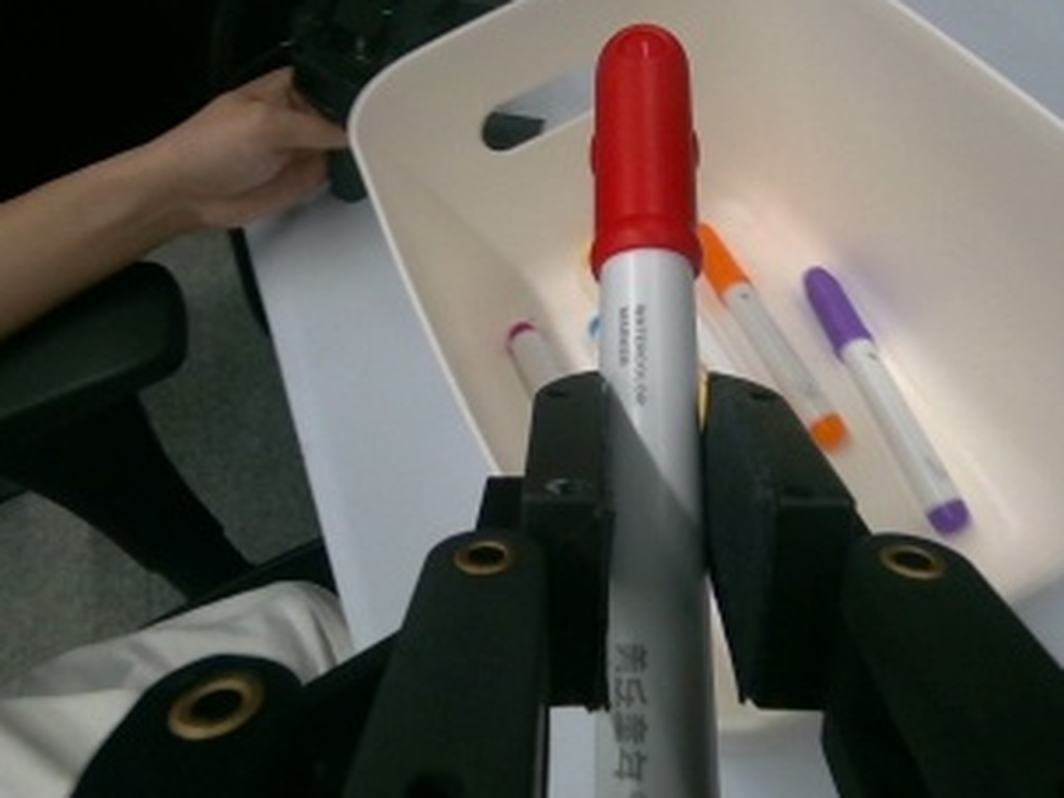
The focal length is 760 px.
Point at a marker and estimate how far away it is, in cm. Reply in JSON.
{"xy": [929, 481], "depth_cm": 29.3}
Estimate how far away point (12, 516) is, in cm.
124.2
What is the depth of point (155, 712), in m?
0.057
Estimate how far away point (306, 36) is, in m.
0.355
